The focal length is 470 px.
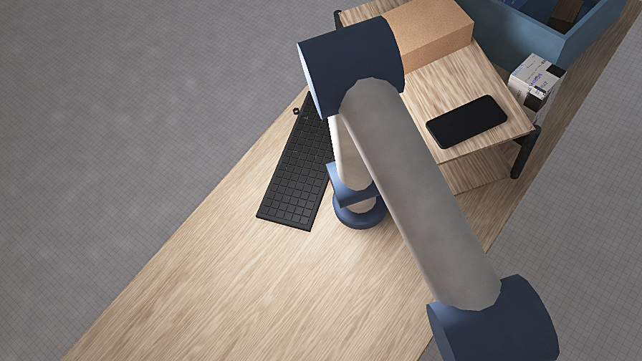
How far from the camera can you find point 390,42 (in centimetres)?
50.2

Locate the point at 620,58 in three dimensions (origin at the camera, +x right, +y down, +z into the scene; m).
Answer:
(1.298, -0.529, 2.033)

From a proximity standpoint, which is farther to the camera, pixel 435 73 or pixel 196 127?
pixel 196 127

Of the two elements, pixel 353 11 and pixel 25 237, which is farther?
pixel 25 237

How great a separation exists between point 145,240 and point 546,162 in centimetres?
165.7

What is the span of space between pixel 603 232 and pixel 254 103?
5.031ft

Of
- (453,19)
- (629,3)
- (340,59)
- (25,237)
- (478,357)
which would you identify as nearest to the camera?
(478,357)

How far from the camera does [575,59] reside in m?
1.124

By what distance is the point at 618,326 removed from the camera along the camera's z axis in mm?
1551

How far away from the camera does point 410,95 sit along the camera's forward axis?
936 millimetres

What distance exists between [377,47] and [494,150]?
0.635 m

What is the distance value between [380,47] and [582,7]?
974mm

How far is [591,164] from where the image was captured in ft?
5.995

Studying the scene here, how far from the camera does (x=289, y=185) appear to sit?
3.502 feet

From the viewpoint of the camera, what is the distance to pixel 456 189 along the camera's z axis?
3.325 feet

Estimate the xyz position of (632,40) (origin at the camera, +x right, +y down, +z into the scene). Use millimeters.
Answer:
(1371, -617, 2067)

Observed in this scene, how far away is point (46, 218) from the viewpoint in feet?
6.806

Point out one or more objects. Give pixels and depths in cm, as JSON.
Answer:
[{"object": "phone", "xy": [466, 122], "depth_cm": 88.0}, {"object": "block", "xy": [564, 15], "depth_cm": 112.5}, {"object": "box", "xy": [428, 31], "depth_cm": 92.4}]
